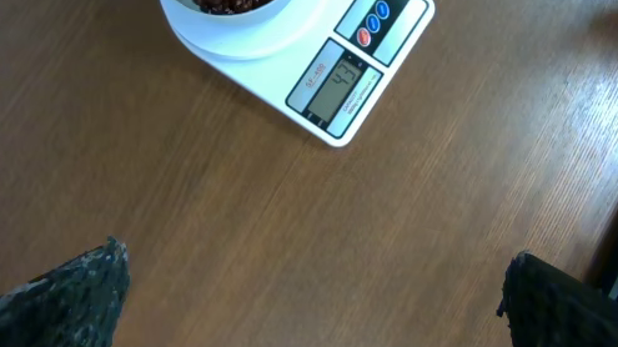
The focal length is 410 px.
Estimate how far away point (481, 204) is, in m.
0.335
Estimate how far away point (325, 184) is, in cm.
34.4
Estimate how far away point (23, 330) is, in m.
0.063
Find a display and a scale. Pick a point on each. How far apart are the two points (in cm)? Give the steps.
Display: at (342, 79), depth ≈ 33.8 cm
Scale: at (315, 59), depth ≈ 33.7 cm
Offset across the image ≈ 2.8 cm
Depth offset = 33.8 - 33.7 = 0.1 cm
Distance = √(offset across the image² + depth offset²) = √(2.8² + 0.1²) = 2.8 cm
